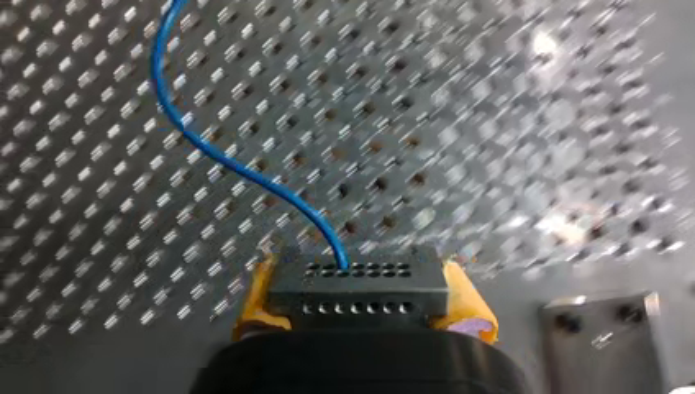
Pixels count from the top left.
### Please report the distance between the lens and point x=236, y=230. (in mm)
The camera is 254 millimetres from point x=236, y=230.

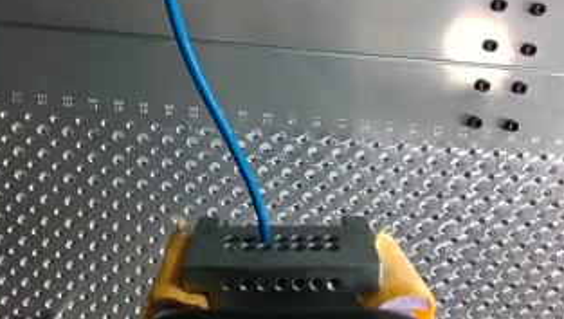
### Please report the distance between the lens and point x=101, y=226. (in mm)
The camera is 462 millimetres from point x=101, y=226.

